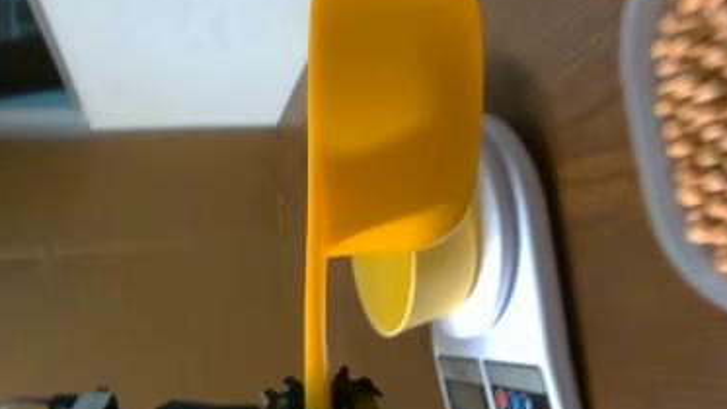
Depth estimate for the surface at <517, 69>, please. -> Estimated at 399 mm.
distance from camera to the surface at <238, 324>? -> The depth is 1138 mm.
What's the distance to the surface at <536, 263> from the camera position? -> Maybe 354 mm.
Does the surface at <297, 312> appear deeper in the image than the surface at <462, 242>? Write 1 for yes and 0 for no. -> 1
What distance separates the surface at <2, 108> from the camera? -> Estimated at 1097 mm.
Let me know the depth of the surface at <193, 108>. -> Its depth is about 1096 mm.
